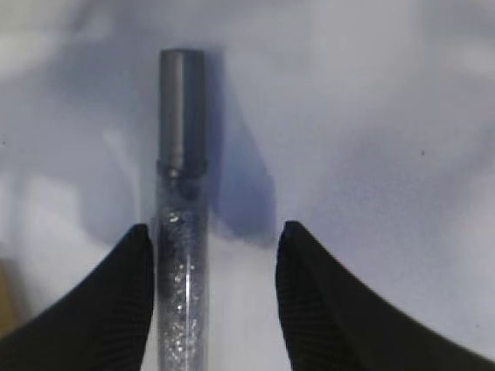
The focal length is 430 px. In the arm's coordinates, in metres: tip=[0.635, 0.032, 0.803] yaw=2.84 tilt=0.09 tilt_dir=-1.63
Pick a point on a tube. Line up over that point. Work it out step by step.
Tube: at (182, 171)
Going straight down, the gripper lands at: (212, 229)
Offset right in the image ~ -0.009 m
Offset up in the image ~ 0.021 m
Image right, in the arm's axes = (cos(yaw), sin(yaw)) = (cos(2.84), sin(2.84)) = (-0.955, 0.297)
Image up, in the arm's axes = (-sin(yaw), cos(yaw)) = (-0.297, -0.955)
Move = offset right * image right + offset up * image up = -0.009 * (-0.955, 0.297) + 0.021 * (-0.297, -0.955) = (0.002, -0.023) m
New position = tip + move = (0.635, 0.032) + (0.002, -0.023) = (0.637, 0.009) m
Length of the move = sqrt(0.002**2 + (-0.023)**2) = 0.023 m
Lined up already (within 0.02 m)? 0.023 >= 0.02, so no
